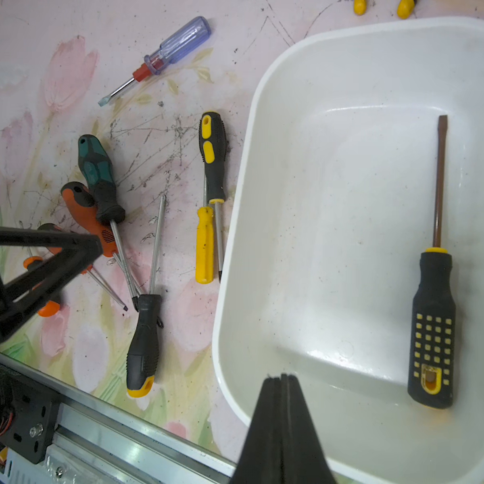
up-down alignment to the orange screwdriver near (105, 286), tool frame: Down: 0.098 m
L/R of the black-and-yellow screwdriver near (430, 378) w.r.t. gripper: Right
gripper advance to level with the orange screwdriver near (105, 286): 0.189 m
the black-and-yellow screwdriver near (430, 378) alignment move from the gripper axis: Right: 0.095 m and down: 0.062 m
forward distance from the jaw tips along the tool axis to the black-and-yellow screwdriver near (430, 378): 0.053 m
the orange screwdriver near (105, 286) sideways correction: Left: 0.199 m
